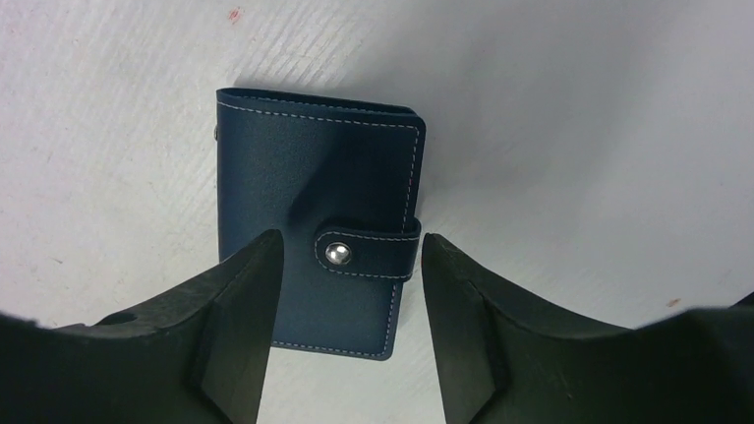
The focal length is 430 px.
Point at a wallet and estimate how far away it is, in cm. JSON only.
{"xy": [320, 155], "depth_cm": 15.1}
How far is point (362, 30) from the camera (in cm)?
15.2
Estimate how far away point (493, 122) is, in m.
0.159
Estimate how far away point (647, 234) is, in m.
0.169
